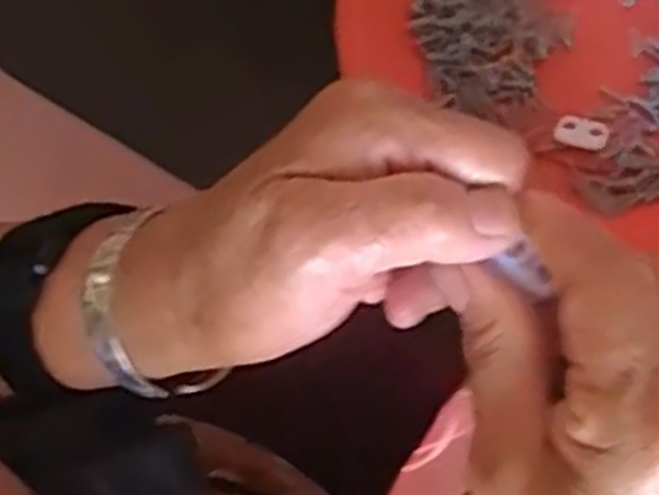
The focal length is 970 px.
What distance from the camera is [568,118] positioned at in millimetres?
350

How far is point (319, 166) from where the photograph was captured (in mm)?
244

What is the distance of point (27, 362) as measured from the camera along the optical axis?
11.71 inches

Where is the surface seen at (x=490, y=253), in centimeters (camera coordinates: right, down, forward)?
(4.2, 0.2, 24.9)

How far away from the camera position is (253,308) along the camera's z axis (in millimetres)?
245

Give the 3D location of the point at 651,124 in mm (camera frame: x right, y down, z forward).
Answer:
(119, -46, 345)

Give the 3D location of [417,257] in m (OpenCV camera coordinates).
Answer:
(0.023, 0.002, 0.242)

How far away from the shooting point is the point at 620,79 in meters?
0.35

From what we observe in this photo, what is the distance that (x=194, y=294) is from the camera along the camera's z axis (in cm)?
26.0

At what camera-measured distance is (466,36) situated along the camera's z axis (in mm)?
365

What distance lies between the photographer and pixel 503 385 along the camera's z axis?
24.2 centimetres

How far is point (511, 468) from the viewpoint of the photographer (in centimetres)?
23.2
